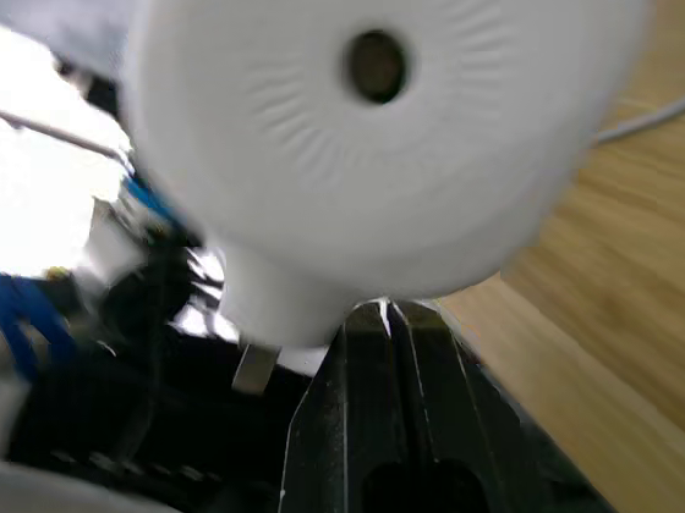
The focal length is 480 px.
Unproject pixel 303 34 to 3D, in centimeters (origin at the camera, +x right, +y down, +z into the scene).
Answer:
(-0.5, -2.6, 5.7)

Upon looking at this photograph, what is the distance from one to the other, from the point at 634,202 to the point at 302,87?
0.289 metres

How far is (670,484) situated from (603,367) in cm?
6.5

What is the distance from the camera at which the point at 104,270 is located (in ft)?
0.941

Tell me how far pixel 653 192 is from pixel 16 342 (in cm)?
38.0

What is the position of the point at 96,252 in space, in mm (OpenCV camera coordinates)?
(-152, -3, 292)

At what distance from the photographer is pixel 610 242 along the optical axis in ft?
0.945

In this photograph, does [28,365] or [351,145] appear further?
[28,365]

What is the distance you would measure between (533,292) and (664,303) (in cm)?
8.5

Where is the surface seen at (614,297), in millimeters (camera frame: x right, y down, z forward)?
(160, 24, 277)

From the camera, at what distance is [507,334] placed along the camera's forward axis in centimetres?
33.9

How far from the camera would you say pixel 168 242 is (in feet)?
0.943

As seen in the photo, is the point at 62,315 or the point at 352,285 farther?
the point at 62,315

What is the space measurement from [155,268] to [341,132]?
260 millimetres

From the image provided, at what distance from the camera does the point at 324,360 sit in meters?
0.075

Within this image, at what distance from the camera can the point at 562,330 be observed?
301 millimetres

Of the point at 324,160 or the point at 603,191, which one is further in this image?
the point at 603,191

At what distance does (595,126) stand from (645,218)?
257mm

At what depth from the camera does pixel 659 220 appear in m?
0.267

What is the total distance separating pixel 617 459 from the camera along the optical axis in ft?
0.832

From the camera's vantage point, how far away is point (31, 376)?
0.921 feet
